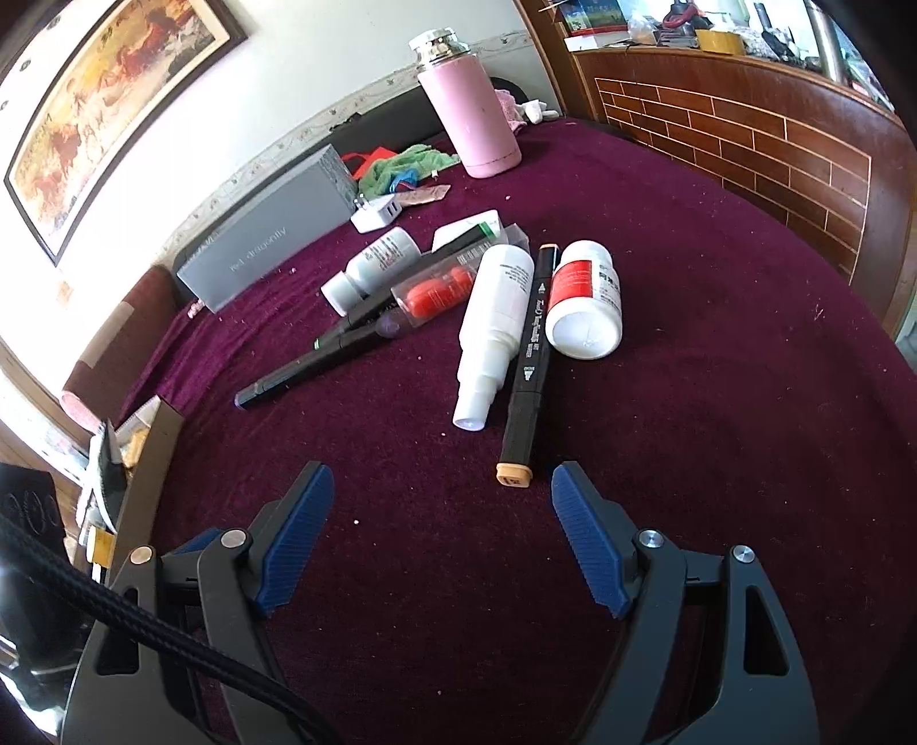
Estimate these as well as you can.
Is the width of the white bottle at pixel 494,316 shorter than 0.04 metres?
yes
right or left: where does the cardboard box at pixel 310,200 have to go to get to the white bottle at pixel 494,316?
right
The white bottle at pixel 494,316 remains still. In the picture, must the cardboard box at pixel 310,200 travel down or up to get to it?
down
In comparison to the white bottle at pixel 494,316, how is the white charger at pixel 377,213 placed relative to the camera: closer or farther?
farther
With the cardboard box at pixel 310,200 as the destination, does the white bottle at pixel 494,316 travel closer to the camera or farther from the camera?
farther
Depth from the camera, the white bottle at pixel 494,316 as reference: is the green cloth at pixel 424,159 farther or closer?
farther
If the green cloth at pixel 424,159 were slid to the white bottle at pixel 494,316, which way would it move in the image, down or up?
down
